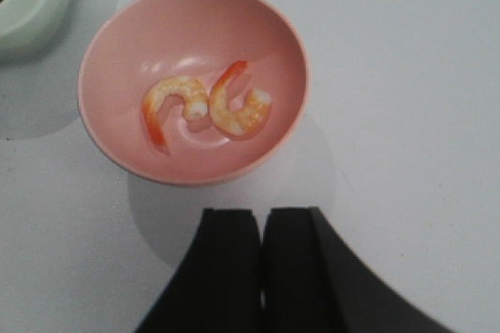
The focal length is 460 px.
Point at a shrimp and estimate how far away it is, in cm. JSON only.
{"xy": [243, 121], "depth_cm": 30.5}
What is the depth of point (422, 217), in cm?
29.5
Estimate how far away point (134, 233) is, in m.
0.292
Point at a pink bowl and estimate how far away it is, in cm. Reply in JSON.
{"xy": [190, 30], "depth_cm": 31.4}
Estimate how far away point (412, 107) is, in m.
0.326
